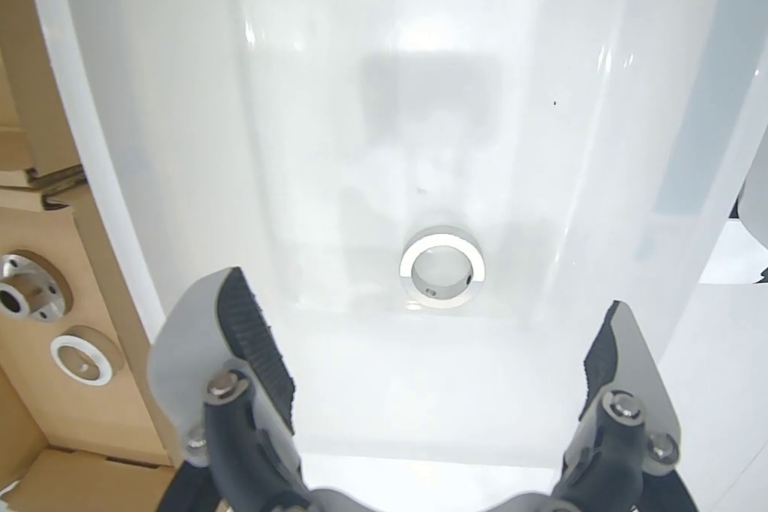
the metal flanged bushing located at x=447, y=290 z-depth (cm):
22
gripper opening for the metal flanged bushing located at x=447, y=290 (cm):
5
